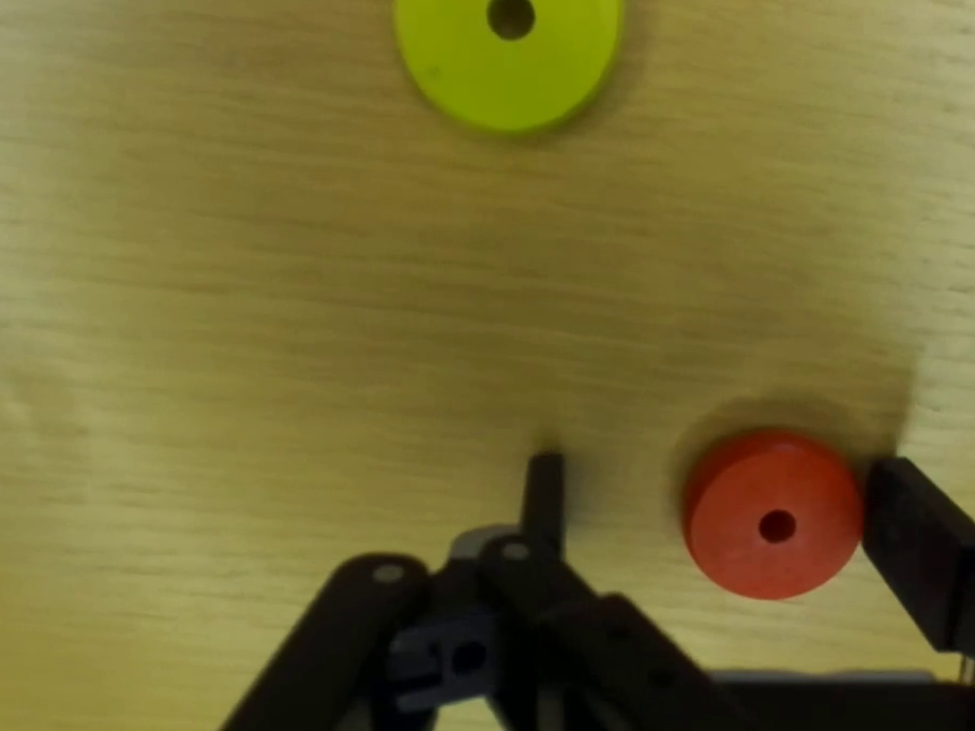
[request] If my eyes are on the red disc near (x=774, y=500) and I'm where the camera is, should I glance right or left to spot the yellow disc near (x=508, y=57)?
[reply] left
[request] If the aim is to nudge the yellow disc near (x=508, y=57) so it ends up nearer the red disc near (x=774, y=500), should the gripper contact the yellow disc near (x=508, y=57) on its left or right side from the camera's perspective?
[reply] left
